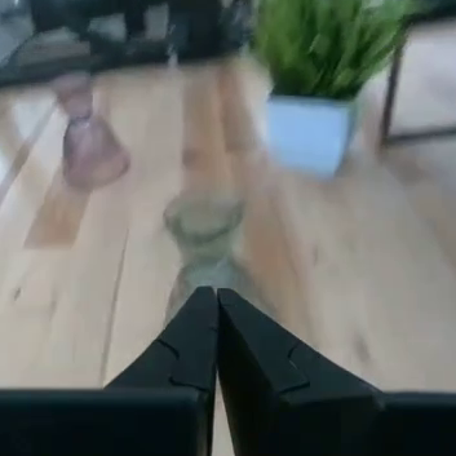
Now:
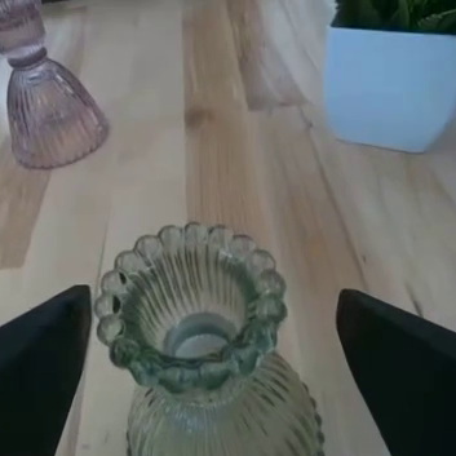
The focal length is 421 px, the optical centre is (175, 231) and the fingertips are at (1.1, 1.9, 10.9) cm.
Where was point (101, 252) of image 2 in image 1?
[125, 239]
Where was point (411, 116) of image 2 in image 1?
[320, 152]
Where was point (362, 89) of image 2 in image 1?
[291, 135]
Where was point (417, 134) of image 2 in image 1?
[326, 165]
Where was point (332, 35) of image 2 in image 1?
[270, 100]
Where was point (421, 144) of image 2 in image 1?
[330, 172]
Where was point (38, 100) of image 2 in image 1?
[85, 142]
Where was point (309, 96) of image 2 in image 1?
[266, 142]
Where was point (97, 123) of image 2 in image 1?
[121, 159]
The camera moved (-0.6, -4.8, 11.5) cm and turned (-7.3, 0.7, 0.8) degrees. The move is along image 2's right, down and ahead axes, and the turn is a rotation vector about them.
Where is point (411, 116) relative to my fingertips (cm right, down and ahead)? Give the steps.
Same point in image 1: (320, 152)
Lens distortion: small
Without the rotation = (320, 152) rotated by (7.3, -0.7, -0.8) degrees = (317, 93)
Shift in x = 317 - 411 = -94 px
Pixels from centre = 317 - 175 = 142 px
Depth = (focal length · move right - pixels from centre · move ahead) / shift = (421 · (-0.6) - 142 · 11.5) / (-94) = (-252.6 - 1633) / (-94) = -1885.6 / (-94) = 20.1 cm
Right of the camera = (x - centre x) · depth / focal length = (411 - 175) · 20.1 / 421 = 11.3 cm
Down from the camera = (y - centre y) · depth / focal length = (116 - 231) · 20.1 / 421 = -5.5 cm
From the fingertips = (right, down, depth) - fingertips = (11.3, -5.5, 20.1) - (1.1, 1.9, 10.9) = (10.2, -7.4, 9.2) cm
Would closing now pinch that exact spot? no
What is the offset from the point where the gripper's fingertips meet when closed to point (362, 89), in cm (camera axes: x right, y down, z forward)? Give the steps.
Same point in image 1: (291, 135)
Lens distortion: small
Without the rotation = (291, 135) rotated by (7.3, -0.7, -0.8) degrees = (288, 75)
Shift in x = 288 - 362 = -74 px
Pixels from centre = 288 - 175 = 113 px
Depth = (focal length · move right - pixels from centre · move ahead) / shift = (421 · (-0.6) - 113 · 11.5) / (-74) = (-252.6 - 1299.5) / (-74) = -1552.1 / (-74) = 21.0 cm
Right of the camera = (x - centre x) · depth / focal length = (362 - 175) · 21.0 / 421 = 9.3 cm
Down from the camera = (y - centre y) · depth / focal length = (89 - 231) · 21.0 / 421 = -7.1 cm
From the fingertips = (right, down, depth) - fingertips = (9.3, -7.1, 21.0) - (1.1, 1.9, 10.9) = (8.2, -9.0, 10.1) cm
Would closing now pinch that exact spot? no
